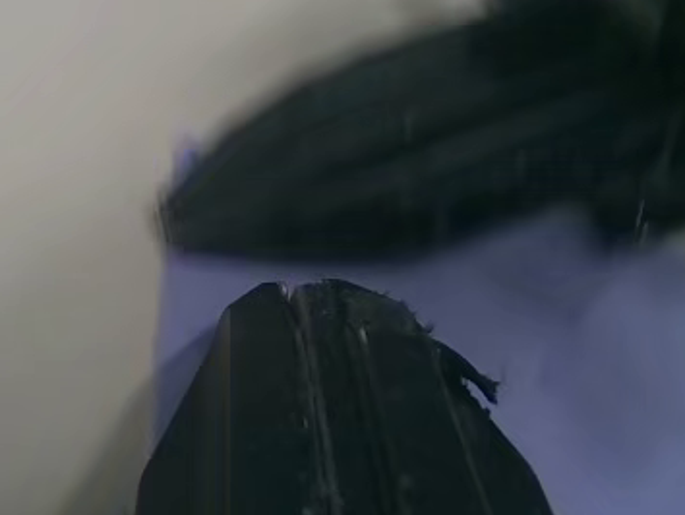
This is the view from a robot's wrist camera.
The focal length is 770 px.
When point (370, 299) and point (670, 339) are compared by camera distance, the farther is point (670, 339).
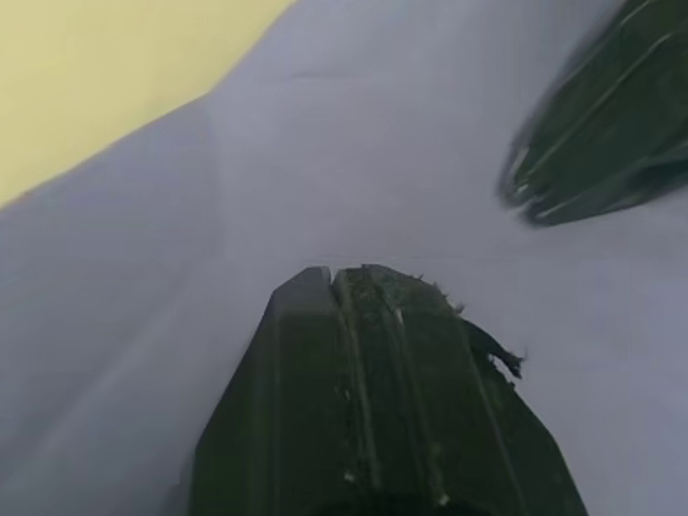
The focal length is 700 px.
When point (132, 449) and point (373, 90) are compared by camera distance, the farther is point (373, 90).
